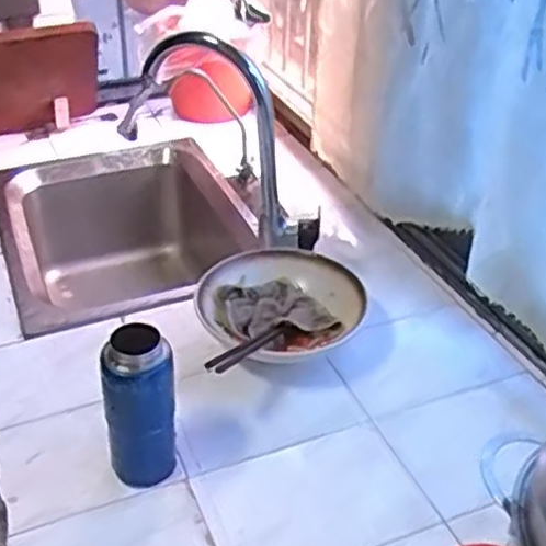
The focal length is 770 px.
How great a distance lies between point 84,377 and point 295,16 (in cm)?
89.0

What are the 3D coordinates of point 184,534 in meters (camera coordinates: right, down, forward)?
(-0.086, 0.253, 0.762)

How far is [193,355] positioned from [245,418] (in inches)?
4.42

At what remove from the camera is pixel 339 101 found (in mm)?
1173

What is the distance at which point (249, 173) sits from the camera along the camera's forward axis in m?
1.245

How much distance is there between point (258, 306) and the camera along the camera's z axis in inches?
37.58

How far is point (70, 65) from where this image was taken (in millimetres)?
1357

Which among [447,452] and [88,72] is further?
[88,72]

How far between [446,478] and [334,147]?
57.1 cm

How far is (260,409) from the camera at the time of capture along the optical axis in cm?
87.8

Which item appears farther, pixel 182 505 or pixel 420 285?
pixel 420 285

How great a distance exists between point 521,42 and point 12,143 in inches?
38.54

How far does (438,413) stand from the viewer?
2.932 ft

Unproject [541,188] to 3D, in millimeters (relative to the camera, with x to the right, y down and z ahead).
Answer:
(293, -93, 847)

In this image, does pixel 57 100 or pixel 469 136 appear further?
pixel 57 100

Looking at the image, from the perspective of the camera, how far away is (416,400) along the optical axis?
2.977ft

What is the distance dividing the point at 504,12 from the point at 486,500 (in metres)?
0.527

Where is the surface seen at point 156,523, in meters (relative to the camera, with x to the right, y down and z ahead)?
(-0.115, 0.246, 0.771)

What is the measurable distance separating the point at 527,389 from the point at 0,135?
3.351 feet

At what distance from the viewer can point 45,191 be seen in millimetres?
1324

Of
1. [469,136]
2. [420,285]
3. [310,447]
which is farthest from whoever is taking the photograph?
[420,285]

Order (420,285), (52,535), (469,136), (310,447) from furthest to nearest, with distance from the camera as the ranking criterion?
(420,285) → (469,136) → (310,447) → (52,535)

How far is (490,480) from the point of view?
728mm
